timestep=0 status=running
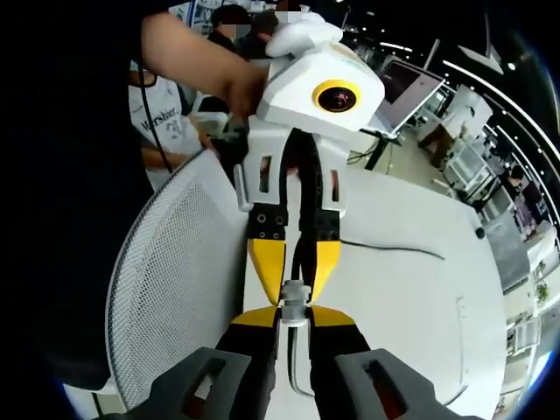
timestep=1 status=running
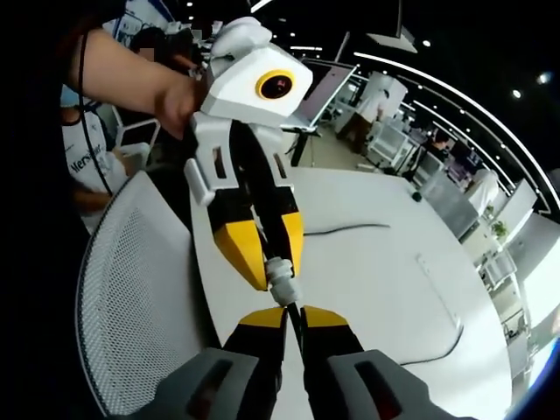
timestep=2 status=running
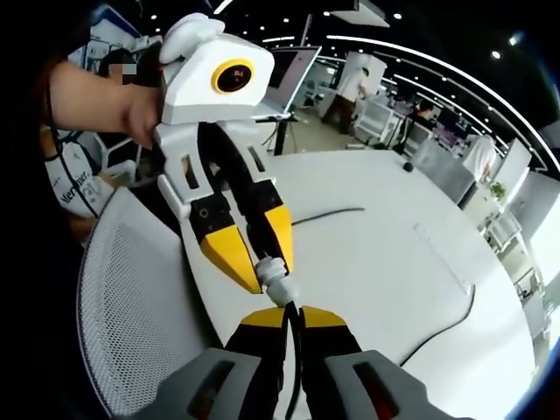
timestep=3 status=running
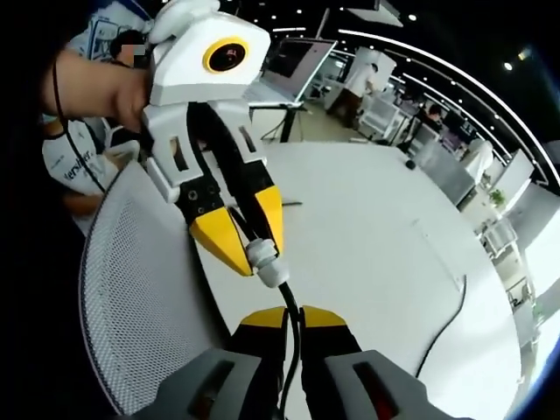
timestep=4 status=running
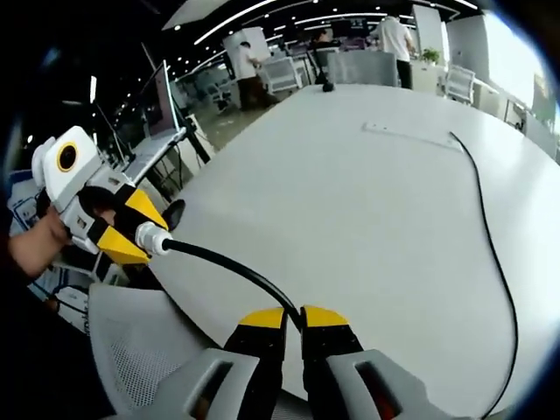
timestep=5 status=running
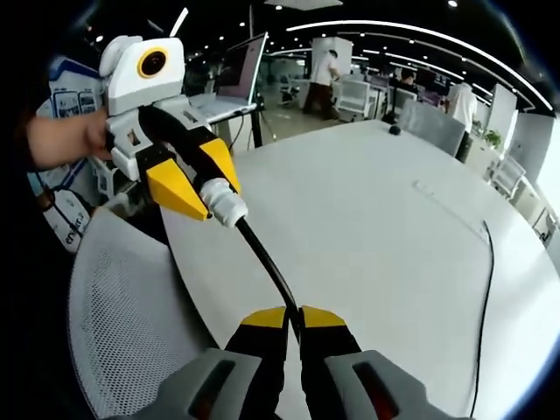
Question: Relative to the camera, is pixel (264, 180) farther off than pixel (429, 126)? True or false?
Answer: false

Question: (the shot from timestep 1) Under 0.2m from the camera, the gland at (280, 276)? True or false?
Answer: true

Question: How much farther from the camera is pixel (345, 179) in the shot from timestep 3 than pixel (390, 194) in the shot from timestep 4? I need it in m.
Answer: 0.247m

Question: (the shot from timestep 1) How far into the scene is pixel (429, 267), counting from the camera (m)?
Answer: 0.467m

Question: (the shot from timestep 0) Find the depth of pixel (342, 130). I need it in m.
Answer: 0.113m

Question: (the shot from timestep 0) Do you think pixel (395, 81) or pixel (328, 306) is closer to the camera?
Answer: pixel (328, 306)

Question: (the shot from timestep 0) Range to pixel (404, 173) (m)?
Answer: 1.973m

